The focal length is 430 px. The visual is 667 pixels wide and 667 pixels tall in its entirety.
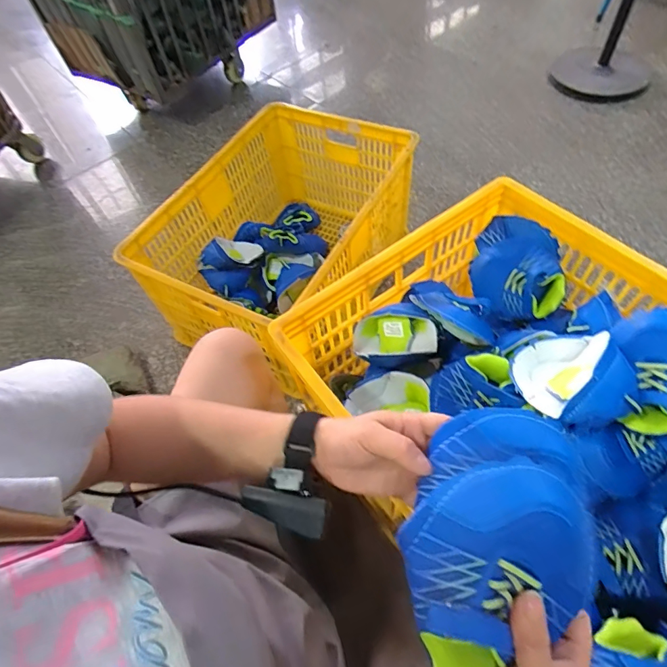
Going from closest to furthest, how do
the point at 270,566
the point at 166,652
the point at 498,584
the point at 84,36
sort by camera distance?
the point at 166,652 < the point at 498,584 < the point at 270,566 < the point at 84,36

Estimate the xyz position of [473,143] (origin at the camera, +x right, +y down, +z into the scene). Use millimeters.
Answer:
(441, -596, 1360)

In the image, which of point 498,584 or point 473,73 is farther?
point 473,73

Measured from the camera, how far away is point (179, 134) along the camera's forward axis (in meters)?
1.653

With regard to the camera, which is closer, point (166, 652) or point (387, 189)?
point (166, 652)

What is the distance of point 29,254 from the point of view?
1.407 m

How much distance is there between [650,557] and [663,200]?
3.538 feet

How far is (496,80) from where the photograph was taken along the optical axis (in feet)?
4.948

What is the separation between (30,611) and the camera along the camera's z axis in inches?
7.58

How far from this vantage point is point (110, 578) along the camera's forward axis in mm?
220

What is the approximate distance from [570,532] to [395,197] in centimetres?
84.2

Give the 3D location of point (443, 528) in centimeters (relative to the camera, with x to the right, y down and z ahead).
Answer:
(7.1, 12.7, 28.1)

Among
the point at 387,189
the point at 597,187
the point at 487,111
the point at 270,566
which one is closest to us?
the point at 270,566

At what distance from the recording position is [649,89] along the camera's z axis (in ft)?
4.767

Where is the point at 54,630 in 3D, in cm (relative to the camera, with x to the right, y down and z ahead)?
(-12.6, 13.4, 19.6)

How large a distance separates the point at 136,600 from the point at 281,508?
0.141 m

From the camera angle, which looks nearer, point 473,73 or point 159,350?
point 159,350

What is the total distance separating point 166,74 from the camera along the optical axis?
1696 millimetres

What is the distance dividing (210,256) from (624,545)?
0.941 m

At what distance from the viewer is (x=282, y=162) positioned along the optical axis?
1.308 m

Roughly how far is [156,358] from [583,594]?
3.350 ft

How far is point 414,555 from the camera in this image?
0.283 metres

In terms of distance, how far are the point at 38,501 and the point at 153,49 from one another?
1.773 m
